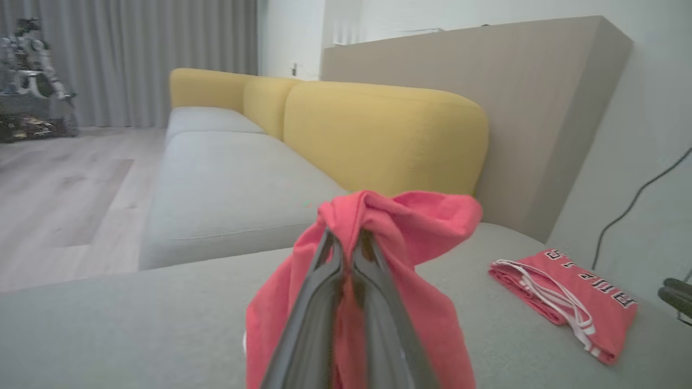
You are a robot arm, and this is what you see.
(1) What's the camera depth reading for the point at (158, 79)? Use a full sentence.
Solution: From where the picture was taken, the point at (158, 79) is about 2.910 m away.
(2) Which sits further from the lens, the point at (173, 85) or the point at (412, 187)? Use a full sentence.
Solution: Between the point at (412, 187) and the point at (173, 85), the object deeper in the scene is the point at (173, 85).
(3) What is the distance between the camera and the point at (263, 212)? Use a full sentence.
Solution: The point at (263, 212) lies at roughly 0.635 m from the camera.
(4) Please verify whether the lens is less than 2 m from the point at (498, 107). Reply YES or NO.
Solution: YES.
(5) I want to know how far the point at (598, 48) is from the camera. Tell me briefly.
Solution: The point at (598, 48) is at a depth of 0.602 m.
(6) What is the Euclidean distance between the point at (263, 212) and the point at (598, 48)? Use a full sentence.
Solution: The point at (263, 212) and the point at (598, 48) sit about 0.904 m from each other.
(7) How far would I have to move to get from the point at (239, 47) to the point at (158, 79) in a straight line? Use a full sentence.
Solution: In the real scene, the point at (239, 47) and the point at (158, 79) are separated by 1.005 m, point to point.
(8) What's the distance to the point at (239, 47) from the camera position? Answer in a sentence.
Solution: The camera's distance to the point at (239, 47) comes out to 3.176 m.
